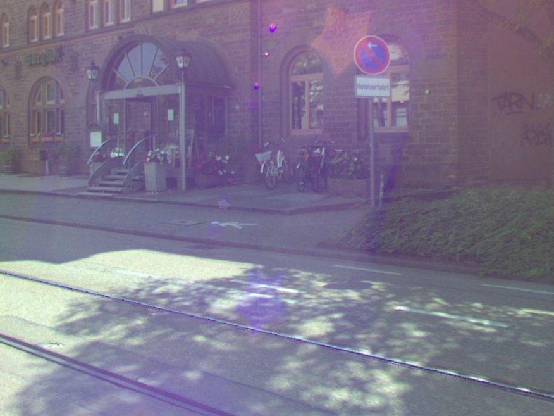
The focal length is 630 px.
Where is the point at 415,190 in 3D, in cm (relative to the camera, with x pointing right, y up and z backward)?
(328, 44, -1537)

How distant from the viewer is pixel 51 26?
24078mm

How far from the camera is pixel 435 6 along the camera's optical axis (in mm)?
14893

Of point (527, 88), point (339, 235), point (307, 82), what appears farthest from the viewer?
point (307, 82)

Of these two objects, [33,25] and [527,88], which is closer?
[527,88]

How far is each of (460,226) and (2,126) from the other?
2349 centimetres

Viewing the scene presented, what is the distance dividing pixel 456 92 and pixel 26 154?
1828 cm

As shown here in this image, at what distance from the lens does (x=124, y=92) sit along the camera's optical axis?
1815 cm

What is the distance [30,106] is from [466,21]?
718 inches

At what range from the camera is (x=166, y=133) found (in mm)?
20407

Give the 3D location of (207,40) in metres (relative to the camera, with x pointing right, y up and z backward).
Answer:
(-2.12, 4.90, -18.65)

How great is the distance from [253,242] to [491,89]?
7.89m

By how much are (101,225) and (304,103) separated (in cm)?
711

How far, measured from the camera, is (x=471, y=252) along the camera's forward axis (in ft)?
27.4

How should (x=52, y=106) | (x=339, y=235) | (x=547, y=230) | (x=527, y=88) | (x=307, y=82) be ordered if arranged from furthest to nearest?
(x=52, y=106), (x=307, y=82), (x=527, y=88), (x=339, y=235), (x=547, y=230)

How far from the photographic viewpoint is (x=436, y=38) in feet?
49.0

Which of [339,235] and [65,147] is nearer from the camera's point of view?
[339,235]

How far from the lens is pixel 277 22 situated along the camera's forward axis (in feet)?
57.7

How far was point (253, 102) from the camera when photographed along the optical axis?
18.0m

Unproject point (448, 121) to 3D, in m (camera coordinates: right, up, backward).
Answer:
(4.00, 1.98, -14.96)

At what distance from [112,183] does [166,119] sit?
3.54 metres

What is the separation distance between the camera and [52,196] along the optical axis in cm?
1790

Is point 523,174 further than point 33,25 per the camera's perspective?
No
